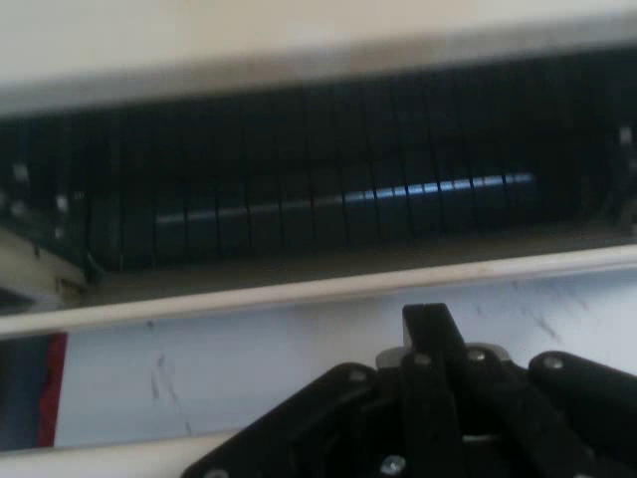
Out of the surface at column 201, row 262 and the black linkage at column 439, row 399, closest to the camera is the black linkage at column 439, row 399.
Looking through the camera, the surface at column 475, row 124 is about 47.2 centimeters away.
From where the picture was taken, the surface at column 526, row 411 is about 10.8 centimeters away.
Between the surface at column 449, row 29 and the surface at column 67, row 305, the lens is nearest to the surface at column 449, row 29.
